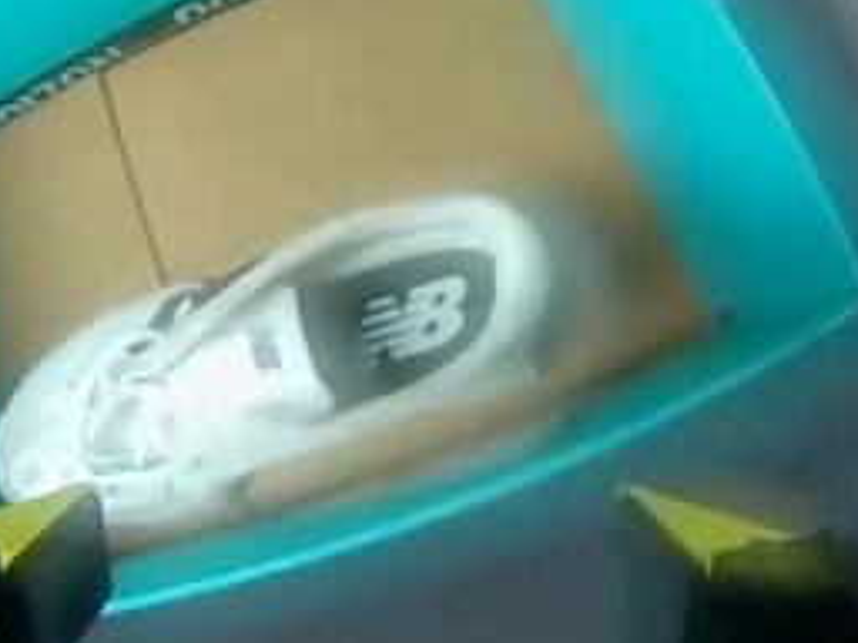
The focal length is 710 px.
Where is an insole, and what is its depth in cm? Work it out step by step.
Position in the image: (383, 326)
Opposite edges: (389, 261), (419, 381)
Apparent size = sqrt((419 - 389)^2 + (381 - 261)^2) = 124 px
Actual size ≈ 4.9 cm
Distance from the camera = focal length * actual size / apparent size = 710 * 4.9 / 124 = 28.1 cm
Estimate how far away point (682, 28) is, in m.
0.228
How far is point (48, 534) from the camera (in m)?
0.084
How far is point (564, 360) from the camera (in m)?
0.330
